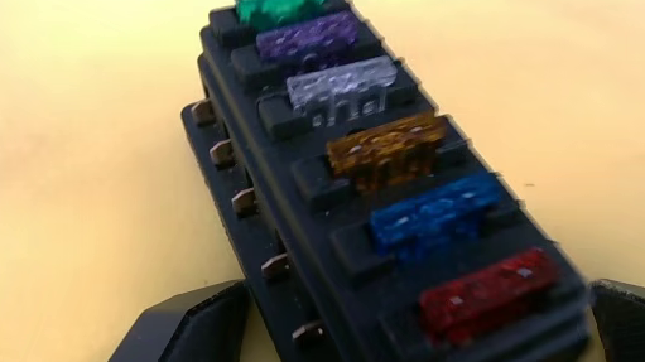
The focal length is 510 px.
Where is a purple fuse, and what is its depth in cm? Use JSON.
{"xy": [312, 44], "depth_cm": 10.3}
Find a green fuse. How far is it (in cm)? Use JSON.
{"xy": [269, 6], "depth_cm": 11.0}
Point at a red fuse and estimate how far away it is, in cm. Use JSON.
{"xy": [471, 305], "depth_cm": 7.1}
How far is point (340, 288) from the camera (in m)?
0.076
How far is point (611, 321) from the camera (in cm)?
9.1
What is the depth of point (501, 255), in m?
0.082
